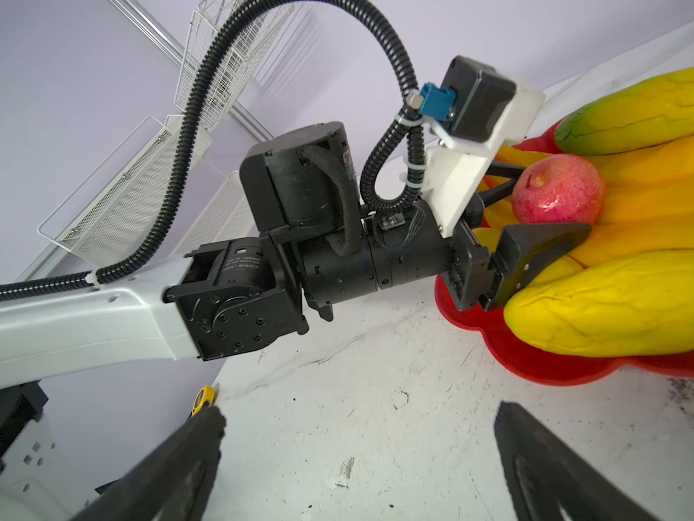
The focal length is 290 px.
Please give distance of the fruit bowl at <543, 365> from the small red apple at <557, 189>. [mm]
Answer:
about 117 mm
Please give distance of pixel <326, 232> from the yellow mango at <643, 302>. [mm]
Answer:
about 176 mm
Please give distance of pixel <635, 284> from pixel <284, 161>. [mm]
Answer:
about 199 mm
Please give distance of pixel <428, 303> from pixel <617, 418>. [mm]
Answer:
about 191 mm
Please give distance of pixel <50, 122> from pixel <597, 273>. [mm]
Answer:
about 901 mm
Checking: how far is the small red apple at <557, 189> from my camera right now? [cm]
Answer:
about 20.6 cm
